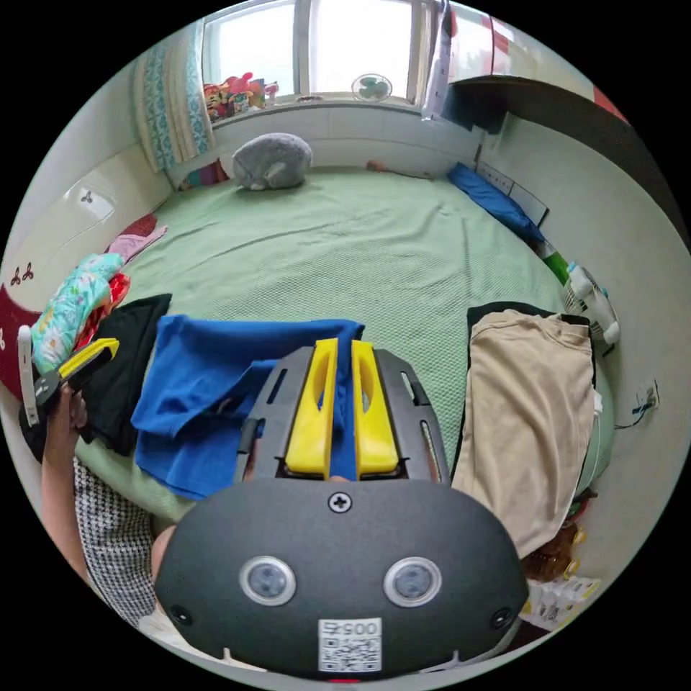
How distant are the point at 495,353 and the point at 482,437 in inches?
4.31

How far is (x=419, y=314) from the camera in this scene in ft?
1.173

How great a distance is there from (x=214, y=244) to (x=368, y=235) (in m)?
0.474

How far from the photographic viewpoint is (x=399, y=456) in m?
0.062

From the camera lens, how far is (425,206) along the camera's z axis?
0.629 meters

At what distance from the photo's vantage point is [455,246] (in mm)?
487

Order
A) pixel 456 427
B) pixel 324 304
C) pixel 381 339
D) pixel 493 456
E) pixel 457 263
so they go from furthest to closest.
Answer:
pixel 457 263, pixel 324 304, pixel 381 339, pixel 456 427, pixel 493 456

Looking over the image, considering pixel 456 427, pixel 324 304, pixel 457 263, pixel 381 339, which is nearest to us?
pixel 456 427

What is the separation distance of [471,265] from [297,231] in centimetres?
49.9

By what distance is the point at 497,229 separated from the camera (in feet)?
1.917

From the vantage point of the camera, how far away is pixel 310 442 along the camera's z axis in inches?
2.58

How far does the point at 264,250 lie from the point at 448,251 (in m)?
0.497

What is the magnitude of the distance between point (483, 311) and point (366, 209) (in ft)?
1.793

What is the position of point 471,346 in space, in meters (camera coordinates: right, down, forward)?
(0.177, -0.004, 0.256)

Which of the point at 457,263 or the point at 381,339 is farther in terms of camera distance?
the point at 457,263

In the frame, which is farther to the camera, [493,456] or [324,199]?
[324,199]

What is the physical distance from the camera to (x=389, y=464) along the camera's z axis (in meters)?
0.060

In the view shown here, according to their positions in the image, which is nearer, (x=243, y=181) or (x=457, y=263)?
(x=457, y=263)

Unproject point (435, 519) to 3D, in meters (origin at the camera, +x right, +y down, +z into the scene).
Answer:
(0.023, 0.045, 0.039)

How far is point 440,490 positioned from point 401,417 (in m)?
0.032

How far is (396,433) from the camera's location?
0.224 feet

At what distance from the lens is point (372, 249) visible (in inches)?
18.06

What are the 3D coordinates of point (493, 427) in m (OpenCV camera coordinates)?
(0.169, 0.091, 0.186)
